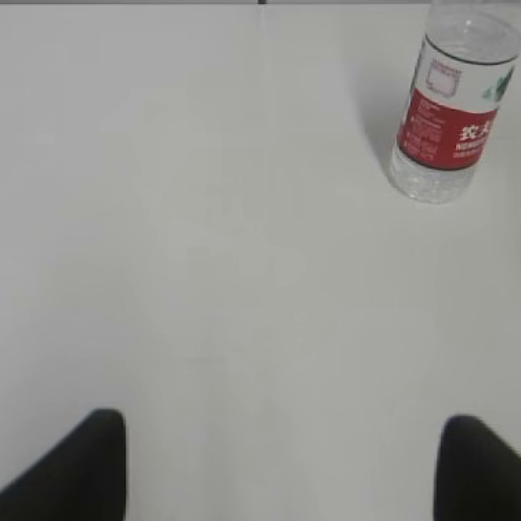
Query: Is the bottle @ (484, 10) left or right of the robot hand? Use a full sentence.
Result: The side of the gripper that the bottle @ (484, 10) is on is the right.
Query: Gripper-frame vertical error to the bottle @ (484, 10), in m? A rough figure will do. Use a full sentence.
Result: The up/down move of the end effector in its own frame that lines it up with the bottle @ (484, 10) is 0.07 metres up.
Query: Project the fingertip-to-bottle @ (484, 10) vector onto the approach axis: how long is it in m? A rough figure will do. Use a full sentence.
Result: Along the gripper's pointing direction, the bottle @ (484, 10) lies ahead of the fingertips by 0.32 metres.
